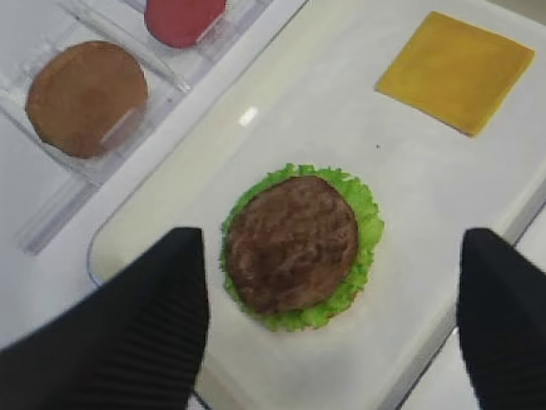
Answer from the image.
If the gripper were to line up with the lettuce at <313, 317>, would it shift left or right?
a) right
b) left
b) left

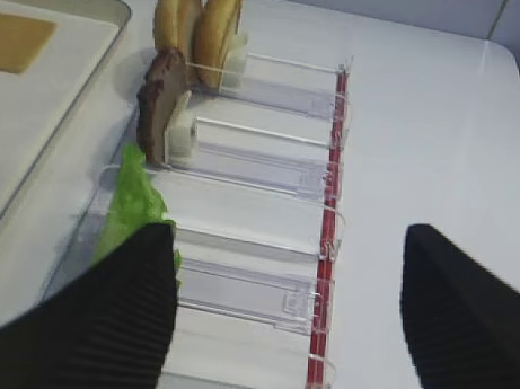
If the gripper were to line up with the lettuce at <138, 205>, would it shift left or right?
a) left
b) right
a) left

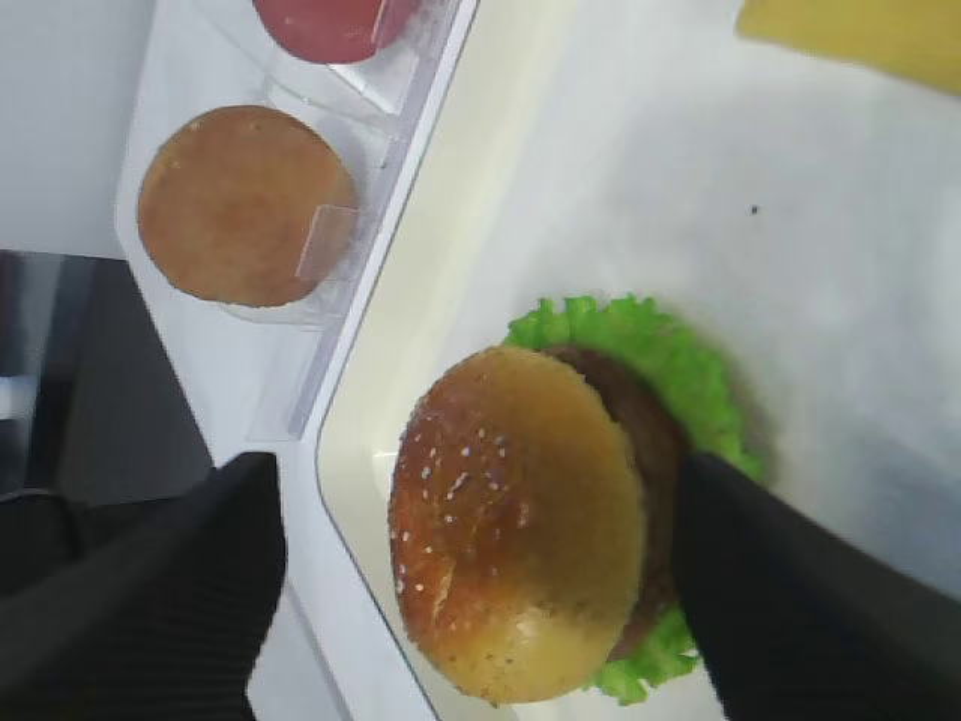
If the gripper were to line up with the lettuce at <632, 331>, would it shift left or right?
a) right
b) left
a) right

